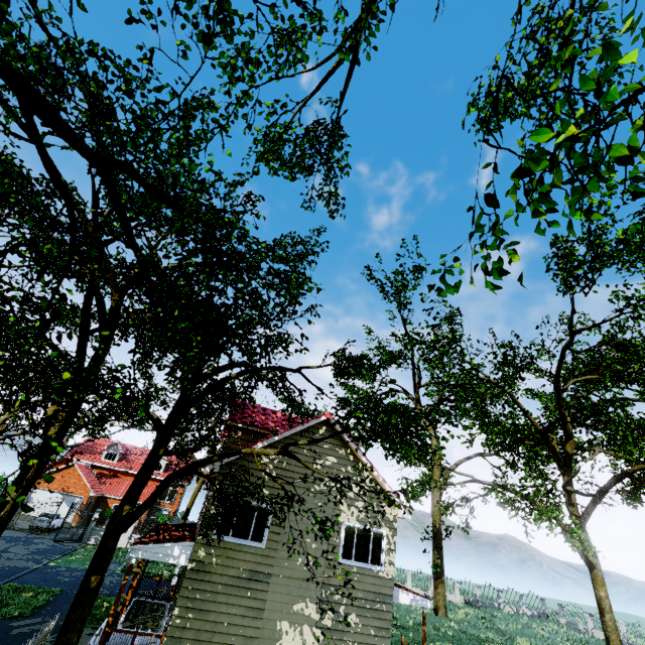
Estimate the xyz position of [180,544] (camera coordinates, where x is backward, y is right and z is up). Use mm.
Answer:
(-11391, -5001, -7849)

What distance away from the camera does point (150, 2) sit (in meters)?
6.55

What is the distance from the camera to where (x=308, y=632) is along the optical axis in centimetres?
1146

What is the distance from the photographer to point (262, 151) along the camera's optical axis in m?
17.8

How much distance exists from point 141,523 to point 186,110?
1863 inches

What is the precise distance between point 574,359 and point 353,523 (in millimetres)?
18556

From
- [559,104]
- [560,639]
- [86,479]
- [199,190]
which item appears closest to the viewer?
[559,104]

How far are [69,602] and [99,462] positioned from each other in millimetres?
31783

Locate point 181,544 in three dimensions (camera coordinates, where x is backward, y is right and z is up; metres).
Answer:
(-11.40, -4.97, -7.85)

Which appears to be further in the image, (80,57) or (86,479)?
(86,479)

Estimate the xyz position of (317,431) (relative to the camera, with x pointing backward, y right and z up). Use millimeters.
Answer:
(-14711, -207, -4988)

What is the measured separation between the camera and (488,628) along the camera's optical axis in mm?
26547

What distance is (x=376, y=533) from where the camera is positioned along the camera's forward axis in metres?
13.7

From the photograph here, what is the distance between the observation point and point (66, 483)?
35688 mm

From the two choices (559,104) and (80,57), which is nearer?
(559,104)

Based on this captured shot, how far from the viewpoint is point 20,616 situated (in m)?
13.0

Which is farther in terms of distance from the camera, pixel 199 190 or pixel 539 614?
pixel 539 614

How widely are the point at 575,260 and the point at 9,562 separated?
3517 centimetres

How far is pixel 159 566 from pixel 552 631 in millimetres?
37049

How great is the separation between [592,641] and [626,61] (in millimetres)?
47251

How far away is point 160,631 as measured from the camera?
13.1 metres

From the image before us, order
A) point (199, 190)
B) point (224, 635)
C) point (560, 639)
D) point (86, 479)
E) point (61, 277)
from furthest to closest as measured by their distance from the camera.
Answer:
1. point (86, 479)
2. point (560, 639)
3. point (224, 635)
4. point (199, 190)
5. point (61, 277)

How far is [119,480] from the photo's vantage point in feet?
137
